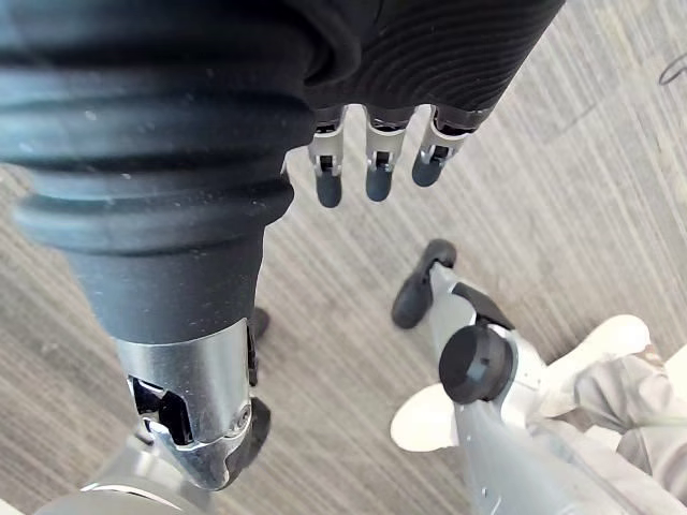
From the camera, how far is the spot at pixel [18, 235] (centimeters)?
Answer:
50.0cm.
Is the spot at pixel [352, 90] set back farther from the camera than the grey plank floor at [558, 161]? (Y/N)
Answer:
N.
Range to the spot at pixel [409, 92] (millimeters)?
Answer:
93mm.
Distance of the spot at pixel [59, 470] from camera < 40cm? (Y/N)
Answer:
N.
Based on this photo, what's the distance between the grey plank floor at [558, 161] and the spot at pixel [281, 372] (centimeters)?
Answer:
64.0cm.
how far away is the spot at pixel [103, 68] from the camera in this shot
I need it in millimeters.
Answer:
42mm.
